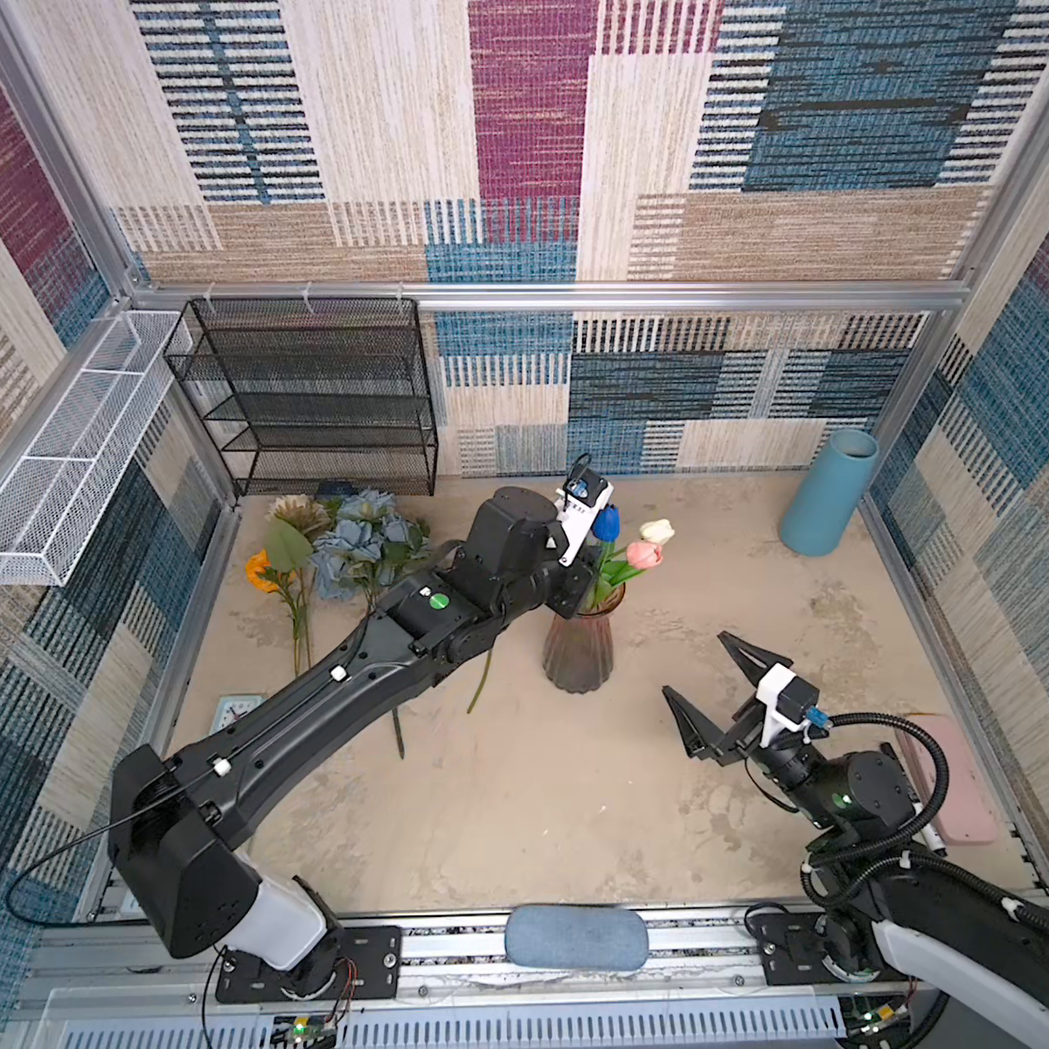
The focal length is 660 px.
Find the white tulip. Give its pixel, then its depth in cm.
(657, 531), 83.9 cm
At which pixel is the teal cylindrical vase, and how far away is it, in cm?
(824, 512), 105.8 cm
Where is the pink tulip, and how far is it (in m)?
(640, 555), 0.749 m
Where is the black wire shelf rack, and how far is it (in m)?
(287, 390), 1.123 m
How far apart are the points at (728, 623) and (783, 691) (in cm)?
43.1
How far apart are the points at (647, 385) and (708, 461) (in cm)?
22.7
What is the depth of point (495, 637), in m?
0.560
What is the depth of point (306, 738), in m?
0.453
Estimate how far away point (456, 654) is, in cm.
52.1
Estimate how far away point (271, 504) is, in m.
1.118
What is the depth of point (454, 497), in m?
1.235
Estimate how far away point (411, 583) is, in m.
0.540
